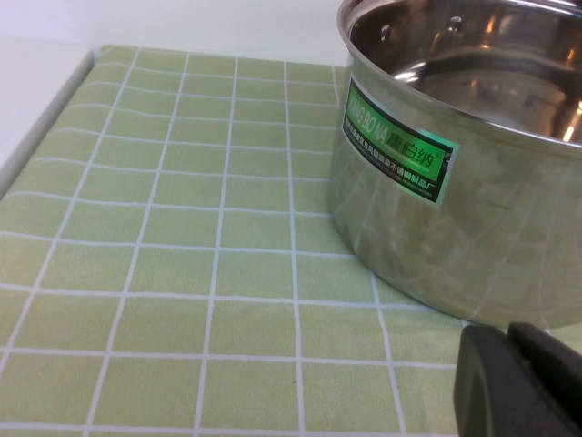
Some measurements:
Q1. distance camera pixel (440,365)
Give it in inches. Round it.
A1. 12 inches

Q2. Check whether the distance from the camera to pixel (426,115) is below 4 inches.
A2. no

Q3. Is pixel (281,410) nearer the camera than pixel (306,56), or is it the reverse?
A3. pixel (281,410)

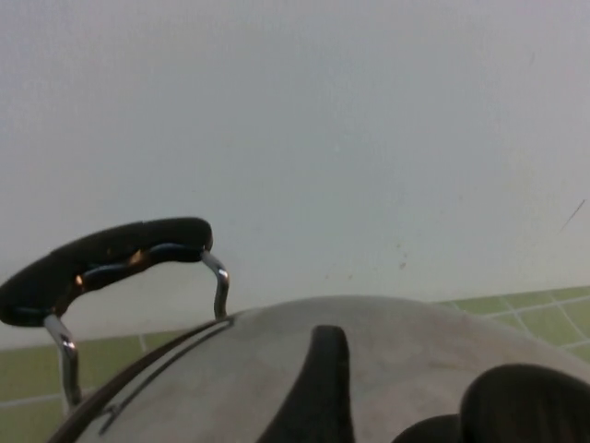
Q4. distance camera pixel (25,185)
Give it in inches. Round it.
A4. 12 inches

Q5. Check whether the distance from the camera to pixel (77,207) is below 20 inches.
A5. yes

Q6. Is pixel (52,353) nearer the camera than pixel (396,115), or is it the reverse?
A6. pixel (396,115)

